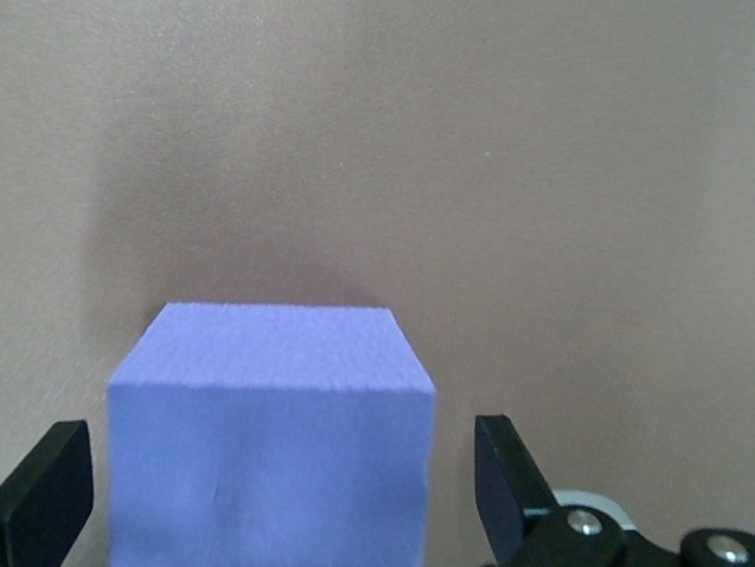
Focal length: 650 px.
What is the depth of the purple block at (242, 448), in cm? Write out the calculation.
Physical span ≈ 5.9 cm
Edge pixels: (110, 448), (428, 448)
Span in pixels = 428 - 110 = 318 px
Depth = focal length · physical span / span in pixels = 650 · 5.9 / 318 = 12.1 cm
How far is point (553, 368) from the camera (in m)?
0.185
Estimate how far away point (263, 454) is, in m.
0.119
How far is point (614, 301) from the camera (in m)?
0.185
